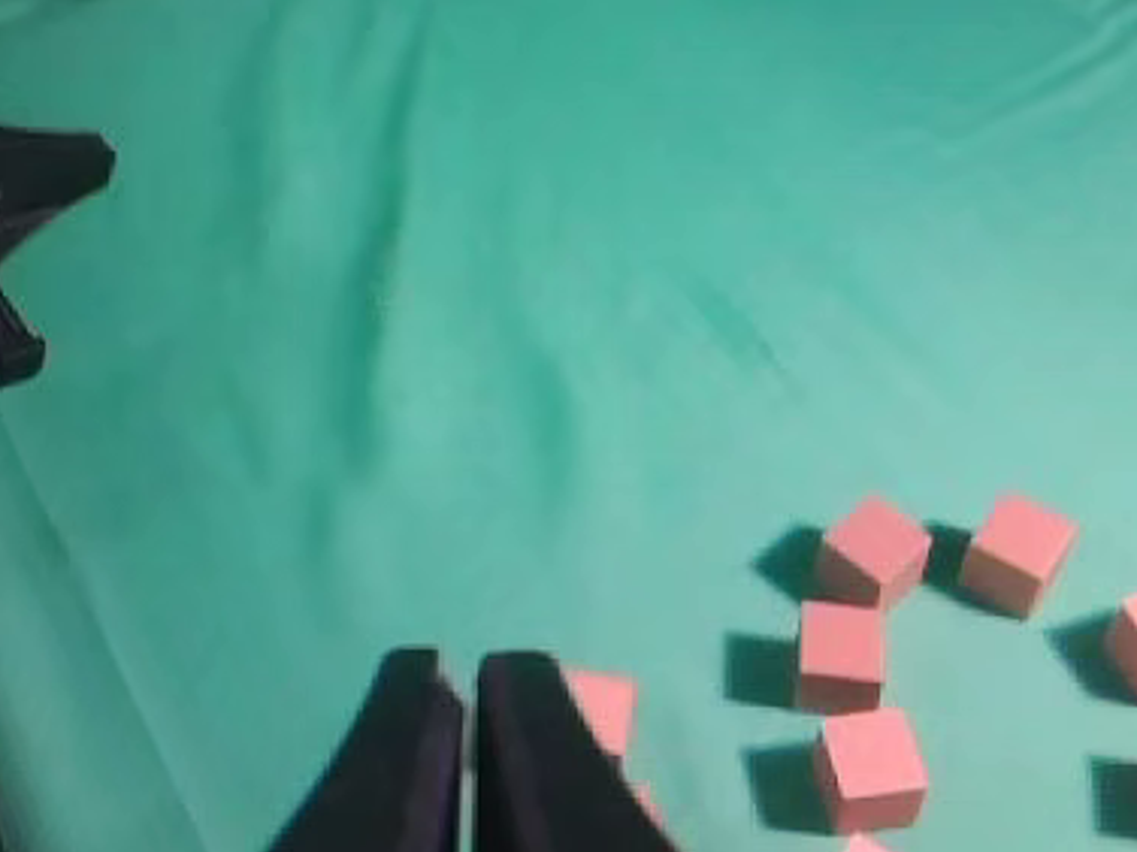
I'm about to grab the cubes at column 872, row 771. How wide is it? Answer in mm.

~35 mm

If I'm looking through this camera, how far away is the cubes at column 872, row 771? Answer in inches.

~19.9 in

